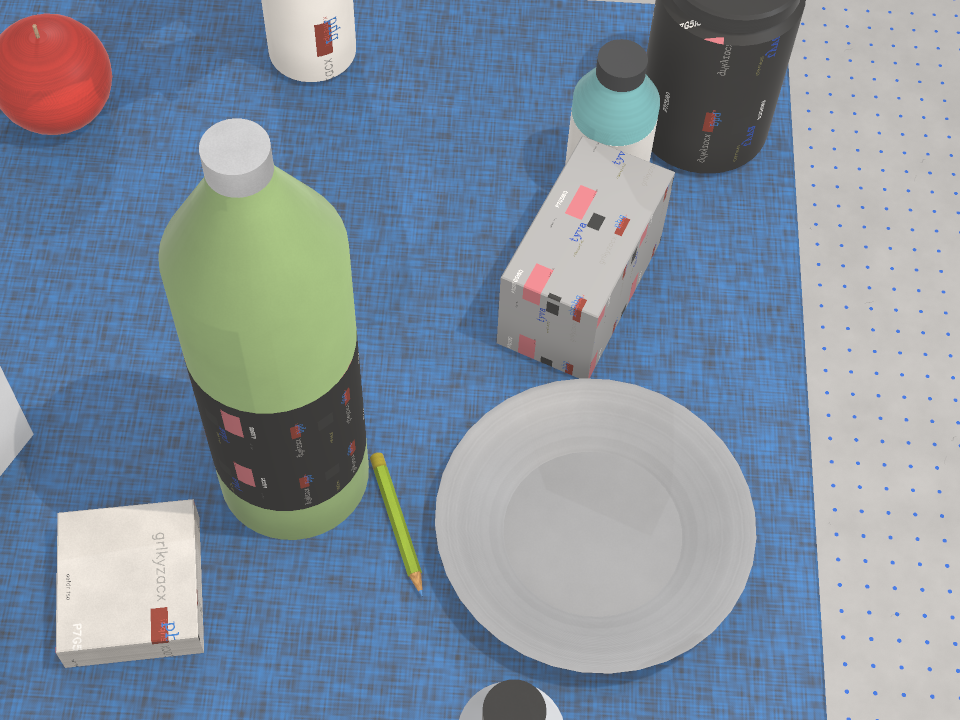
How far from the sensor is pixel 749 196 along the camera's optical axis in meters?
1.035

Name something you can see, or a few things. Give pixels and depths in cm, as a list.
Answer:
- box [128, 583]: 86.1 cm
- bottle [269, 336]: 70.9 cm

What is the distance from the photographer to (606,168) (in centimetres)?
94.9

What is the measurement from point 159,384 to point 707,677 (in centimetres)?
37.0

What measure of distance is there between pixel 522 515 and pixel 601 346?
0.119 m

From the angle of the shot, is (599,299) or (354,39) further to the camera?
(354,39)

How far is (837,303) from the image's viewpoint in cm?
187.8

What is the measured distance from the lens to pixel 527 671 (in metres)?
0.868

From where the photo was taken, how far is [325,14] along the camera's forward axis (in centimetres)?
101.5

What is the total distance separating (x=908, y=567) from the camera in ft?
5.606

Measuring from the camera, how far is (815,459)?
5.815ft

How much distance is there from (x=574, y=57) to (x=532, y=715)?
0.524 metres

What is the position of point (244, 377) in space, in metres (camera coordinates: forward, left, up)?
(0.740, 0.111, -0.008)

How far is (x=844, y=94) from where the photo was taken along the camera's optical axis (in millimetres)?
2041

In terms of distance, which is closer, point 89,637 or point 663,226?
point 89,637

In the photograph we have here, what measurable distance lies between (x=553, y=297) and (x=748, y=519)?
169mm

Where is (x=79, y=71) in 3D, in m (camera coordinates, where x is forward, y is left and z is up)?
(0.999, 0.256, 0.184)

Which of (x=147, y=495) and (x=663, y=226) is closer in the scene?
(x=147, y=495)
